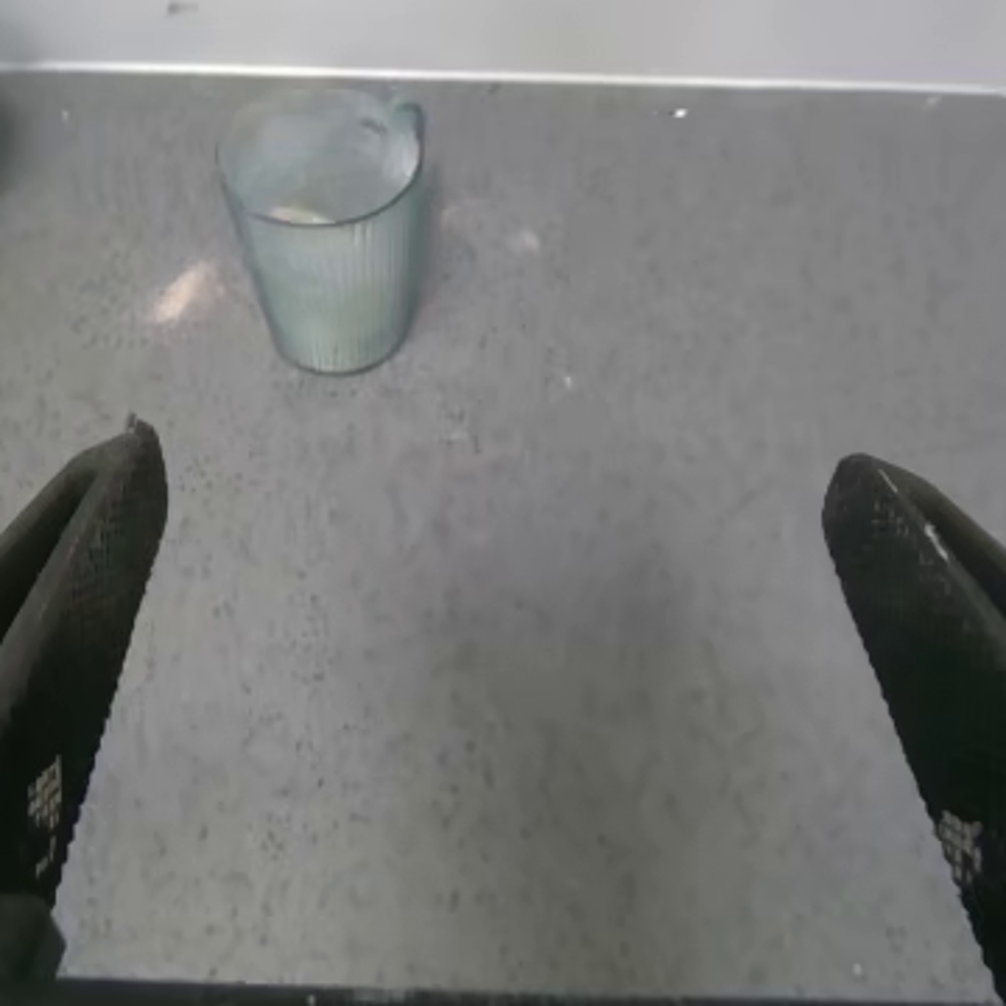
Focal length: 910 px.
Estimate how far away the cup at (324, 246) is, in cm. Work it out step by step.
Real size ~ 12.3 cm
Endpoints: (319, 91), (329, 373)
Size in the image = sqrt((329 - 319)**2 + (373 - 91)**2) = 282 px
Distance = focal length * real size / size in the image = 910 * 12.3 / 282 = 39.7 cm
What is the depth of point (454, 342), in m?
0.46
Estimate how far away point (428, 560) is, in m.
0.40
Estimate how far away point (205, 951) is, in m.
0.33
